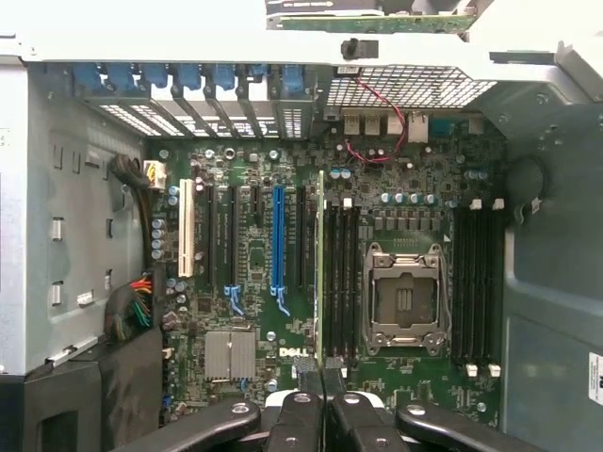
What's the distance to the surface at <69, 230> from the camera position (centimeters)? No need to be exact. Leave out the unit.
23
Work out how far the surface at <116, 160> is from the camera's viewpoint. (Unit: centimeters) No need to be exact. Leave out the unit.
27
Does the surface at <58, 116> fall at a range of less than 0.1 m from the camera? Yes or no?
No
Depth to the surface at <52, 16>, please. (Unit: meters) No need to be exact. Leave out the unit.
0.35
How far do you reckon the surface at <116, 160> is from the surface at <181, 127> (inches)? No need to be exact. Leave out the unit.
2
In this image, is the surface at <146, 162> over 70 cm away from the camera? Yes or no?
No
